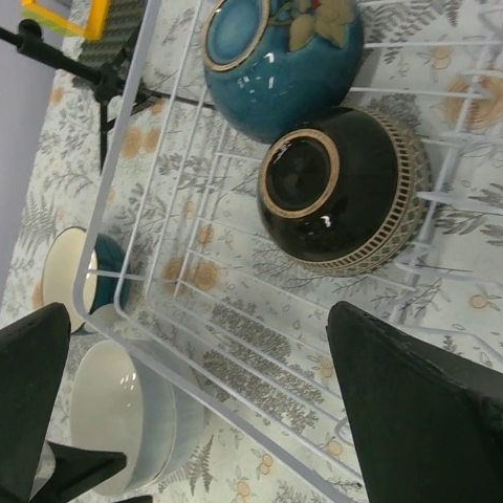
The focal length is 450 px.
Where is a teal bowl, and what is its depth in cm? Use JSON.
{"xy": [280, 44], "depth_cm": 28.7}
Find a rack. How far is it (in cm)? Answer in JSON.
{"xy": [243, 329], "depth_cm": 38.9}
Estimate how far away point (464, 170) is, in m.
0.28
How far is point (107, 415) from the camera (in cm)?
40.5
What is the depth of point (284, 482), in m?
0.34
